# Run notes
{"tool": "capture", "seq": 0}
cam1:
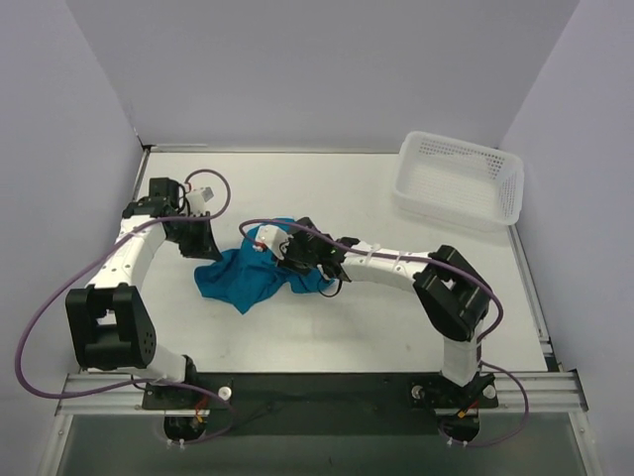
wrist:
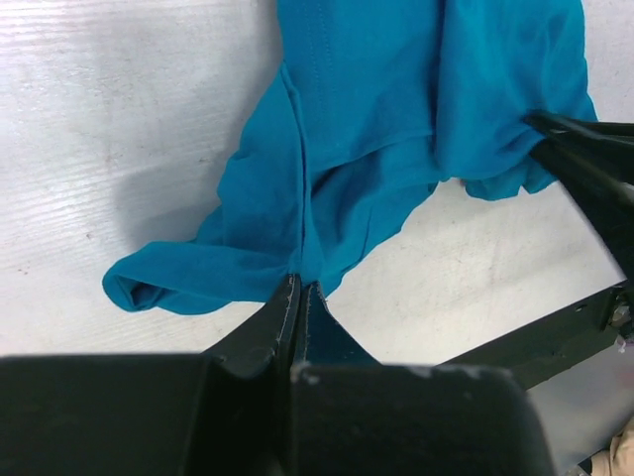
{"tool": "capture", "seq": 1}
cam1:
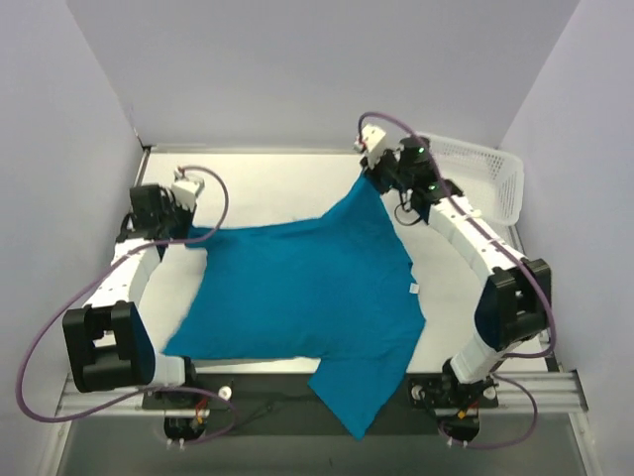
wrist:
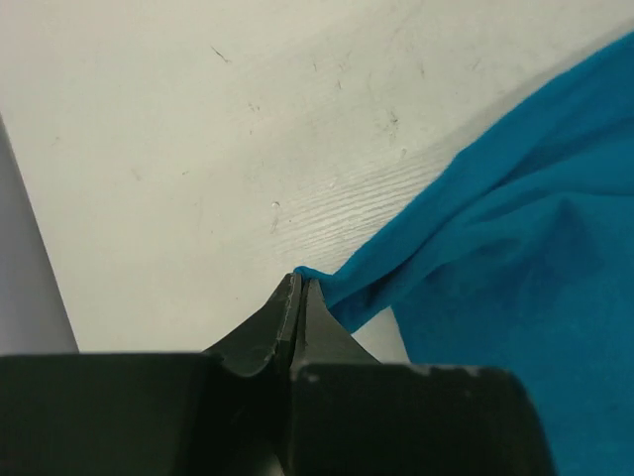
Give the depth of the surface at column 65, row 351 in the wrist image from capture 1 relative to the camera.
31.3 cm
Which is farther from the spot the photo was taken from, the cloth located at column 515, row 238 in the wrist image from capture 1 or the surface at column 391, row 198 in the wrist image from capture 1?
the surface at column 391, row 198 in the wrist image from capture 1
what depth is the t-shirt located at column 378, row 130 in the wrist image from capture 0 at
20.6 cm
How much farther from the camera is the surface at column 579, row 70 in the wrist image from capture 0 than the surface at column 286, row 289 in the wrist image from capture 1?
11.7 cm
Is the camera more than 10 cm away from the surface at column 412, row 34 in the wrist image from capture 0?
yes
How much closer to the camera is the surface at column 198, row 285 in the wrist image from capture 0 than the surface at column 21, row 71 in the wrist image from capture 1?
13.0 cm
